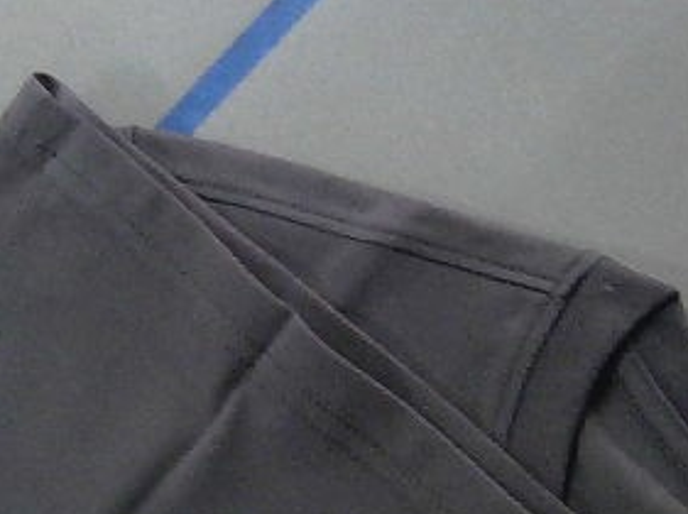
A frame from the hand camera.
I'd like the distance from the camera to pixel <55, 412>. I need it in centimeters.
around 32.4 cm
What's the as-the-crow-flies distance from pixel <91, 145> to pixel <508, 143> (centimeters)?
around 12.0 cm
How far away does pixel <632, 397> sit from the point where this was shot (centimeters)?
around 28.4 cm
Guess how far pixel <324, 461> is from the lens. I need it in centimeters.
around 30.0 cm
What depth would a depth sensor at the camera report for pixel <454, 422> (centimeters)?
around 29.2 cm
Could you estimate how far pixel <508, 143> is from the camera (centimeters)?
around 30.3 cm
